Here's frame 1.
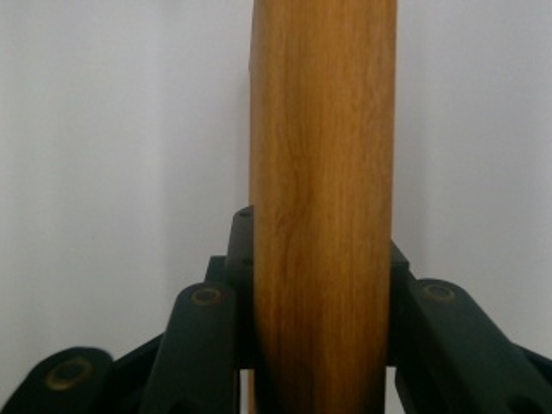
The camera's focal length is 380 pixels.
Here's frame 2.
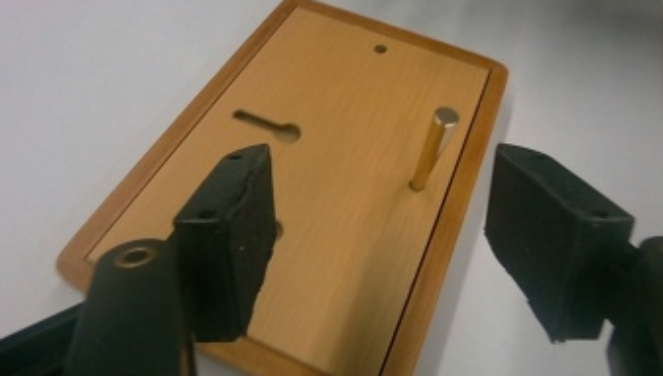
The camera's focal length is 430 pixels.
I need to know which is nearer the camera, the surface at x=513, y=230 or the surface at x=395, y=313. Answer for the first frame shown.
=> surface at x=395, y=313
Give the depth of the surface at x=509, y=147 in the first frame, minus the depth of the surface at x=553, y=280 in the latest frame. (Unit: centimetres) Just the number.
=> 9.3
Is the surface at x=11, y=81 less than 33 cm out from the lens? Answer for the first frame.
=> yes
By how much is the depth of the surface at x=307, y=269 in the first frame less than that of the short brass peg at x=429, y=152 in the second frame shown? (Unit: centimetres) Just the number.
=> 8.7
